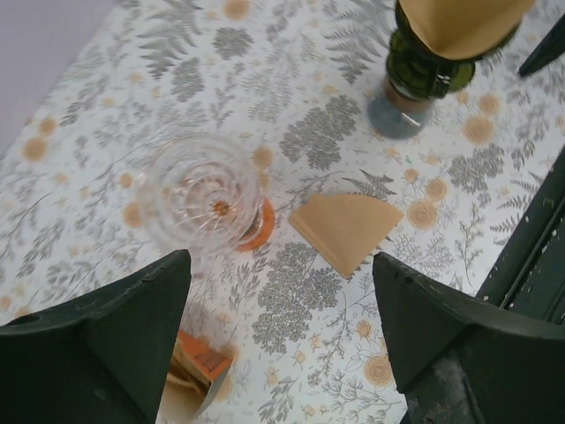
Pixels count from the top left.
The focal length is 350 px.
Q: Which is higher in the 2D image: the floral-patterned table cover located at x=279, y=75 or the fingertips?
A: the floral-patterned table cover located at x=279, y=75
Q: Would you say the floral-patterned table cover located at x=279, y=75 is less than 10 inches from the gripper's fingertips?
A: no
